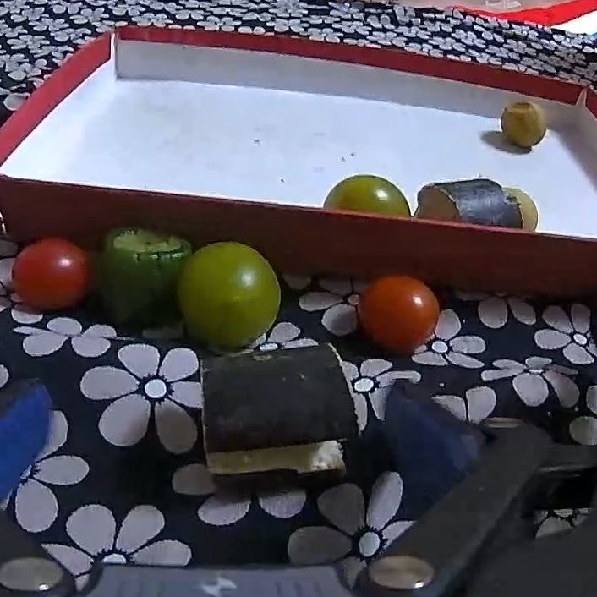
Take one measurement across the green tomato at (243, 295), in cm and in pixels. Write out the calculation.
True span ~ 3.2 cm
Edges: (178, 295), (280, 295)
Apparent span = 280 - 178 = 102 px
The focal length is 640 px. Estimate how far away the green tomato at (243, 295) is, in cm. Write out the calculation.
Distance = focal length * true span / apparent span = 640 * 3.2 / 102 = 20.1 cm
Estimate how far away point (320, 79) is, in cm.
38.3
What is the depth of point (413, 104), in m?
0.38
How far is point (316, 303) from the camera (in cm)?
22.8
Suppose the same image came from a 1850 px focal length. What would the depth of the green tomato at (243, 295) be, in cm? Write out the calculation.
Distance = focal length * true span / apparent span = 1850 * 3.2 / 102 = 58.0 cm
